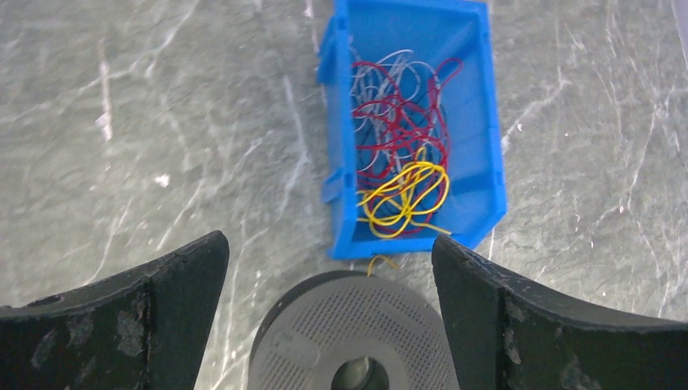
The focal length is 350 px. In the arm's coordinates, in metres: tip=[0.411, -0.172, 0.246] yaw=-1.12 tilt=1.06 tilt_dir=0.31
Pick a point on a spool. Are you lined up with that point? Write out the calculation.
Spool: pixel (352, 336)
Spot straight below the gripper: (281, 246)
Error right in the picture ≈ 0.061 m
Error up in the picture ≈ -0.081 m
Picture right, in the arm's axes = (cos(yaw), sin(yaw)) = (cos(-1.12), sin(-1.12)) = (0.436, -0.900)
Picture up, in the arm's axes = (-sin(yaw), cos(yaw)) = (0.900, 0.436)
Move = error right × picture right + error up × picture up = 0.061 × (0.436, -0.900) + (-0.081) × (0.900, 0.436) = (-0.046, -0.090) m
Goal = tip + move = (0.411, -0.172) + (-0.046, -0.090) = (0.365, -0.262) m
Distance to move = √((-0.046)² + (-0.090)²) = 0.101 m
Lined up (within 0.02 m)? 0.101 ≥ 0.02, so no
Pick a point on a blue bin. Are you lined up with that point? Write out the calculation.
Blue bin: pixel (438, 28)
Spot straight below the gripper: (281, 246)
Error right in the picture ≈ 0.136 m
Error up in the picture ≈ 0.215 m
Picture right, in the arm's axes = (cos(yaw), sin(yaw)) = (cos(-1.12), sin(-1.12)) = (0.436, -0.900)
Picture up, in the arm's axes = (-sin(yaw), cos(yaw)) = (0.900, 0.436)
Move = error right × picture right + error up × picture up = 0.136 × (0.436, -0.900) + 0.215 × (0.900, 0.436) = (0.253, -0.029) m
Goal = tip + move = (0.411, -0.172) + (0.253, -0.029) = (0.664, -0.201) m
Distance to move = √(0.253² + (-0.029)²) = 0.255 m
Lined up (within 0.02 m)? 0.255 ≥ 0.02, so no
